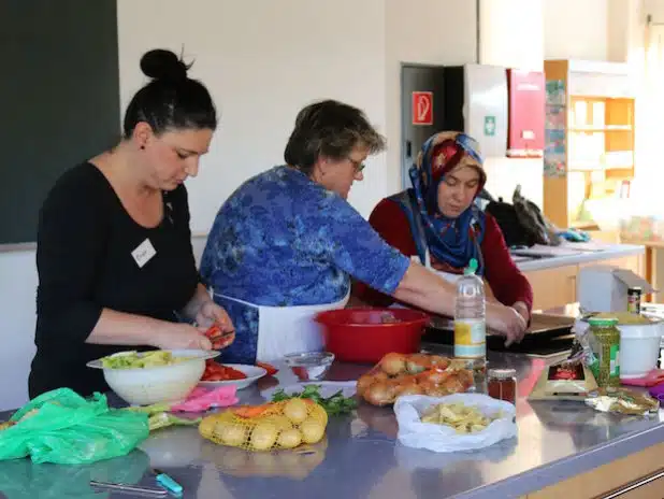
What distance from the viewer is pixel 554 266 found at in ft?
17.6

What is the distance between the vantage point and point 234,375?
220 cm

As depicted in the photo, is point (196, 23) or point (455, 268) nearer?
point (455, 268)

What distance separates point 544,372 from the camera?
215 cm

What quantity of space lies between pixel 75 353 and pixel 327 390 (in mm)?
577

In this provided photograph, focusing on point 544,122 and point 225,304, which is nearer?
point 225,304

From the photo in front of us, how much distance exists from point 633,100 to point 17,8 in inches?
217

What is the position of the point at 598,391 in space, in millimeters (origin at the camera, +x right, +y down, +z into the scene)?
(555, 296, 2047)

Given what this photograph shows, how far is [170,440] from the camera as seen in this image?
5.94 ft

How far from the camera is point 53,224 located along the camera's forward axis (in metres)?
2.09

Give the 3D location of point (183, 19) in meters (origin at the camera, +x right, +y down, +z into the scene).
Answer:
(-0.61, -0.93, 4.01)

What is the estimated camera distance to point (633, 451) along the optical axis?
6.02 feet

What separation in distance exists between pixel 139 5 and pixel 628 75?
4.87 meters

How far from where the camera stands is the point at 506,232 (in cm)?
561

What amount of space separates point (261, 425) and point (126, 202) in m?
0.74

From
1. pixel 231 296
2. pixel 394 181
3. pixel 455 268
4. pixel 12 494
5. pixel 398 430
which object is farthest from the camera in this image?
pixel 394 181

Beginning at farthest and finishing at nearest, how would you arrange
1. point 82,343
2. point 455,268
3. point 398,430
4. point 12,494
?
point 455,268 > point 82,343 > point 398,430 > point 12,494

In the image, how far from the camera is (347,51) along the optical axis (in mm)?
4727

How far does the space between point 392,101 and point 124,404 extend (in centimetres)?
408

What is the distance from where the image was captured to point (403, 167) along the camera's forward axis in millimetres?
5980

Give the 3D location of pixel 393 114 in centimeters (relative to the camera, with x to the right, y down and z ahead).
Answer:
(37, -81, 589)

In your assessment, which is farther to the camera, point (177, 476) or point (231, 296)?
point (231, 296)

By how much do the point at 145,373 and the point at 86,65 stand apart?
2.05 meters
